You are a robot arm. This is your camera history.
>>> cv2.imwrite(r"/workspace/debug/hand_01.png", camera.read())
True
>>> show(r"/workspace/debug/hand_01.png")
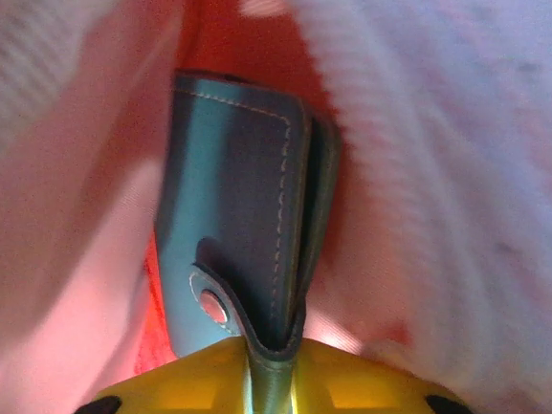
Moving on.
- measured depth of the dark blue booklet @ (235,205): 0.083 m
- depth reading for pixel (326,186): 0.068 m
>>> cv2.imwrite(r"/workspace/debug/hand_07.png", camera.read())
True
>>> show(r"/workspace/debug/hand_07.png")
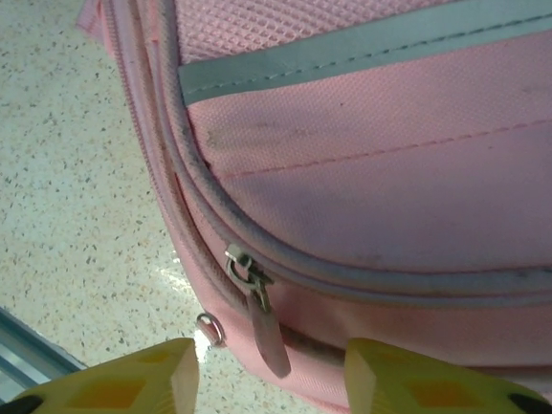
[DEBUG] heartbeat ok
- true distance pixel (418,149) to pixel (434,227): 0.018 m
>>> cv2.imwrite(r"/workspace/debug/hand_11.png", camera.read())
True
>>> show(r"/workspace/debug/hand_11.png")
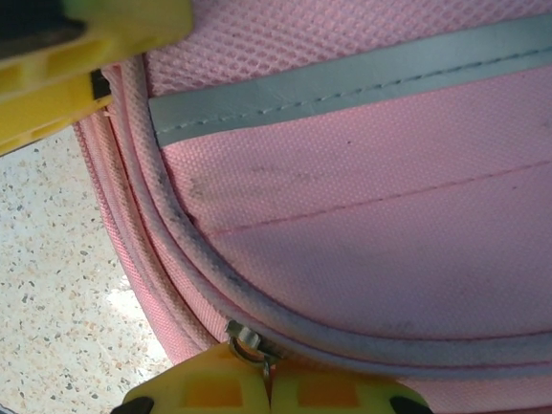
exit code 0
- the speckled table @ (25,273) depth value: 0.214 m
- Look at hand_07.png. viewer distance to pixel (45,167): 0.254 m
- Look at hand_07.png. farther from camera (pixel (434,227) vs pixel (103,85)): Pixel (103,85)
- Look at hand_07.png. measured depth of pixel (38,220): 0.256 m
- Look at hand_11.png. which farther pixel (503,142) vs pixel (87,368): Pixel (87,368)
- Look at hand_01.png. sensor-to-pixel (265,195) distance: 0.075 m
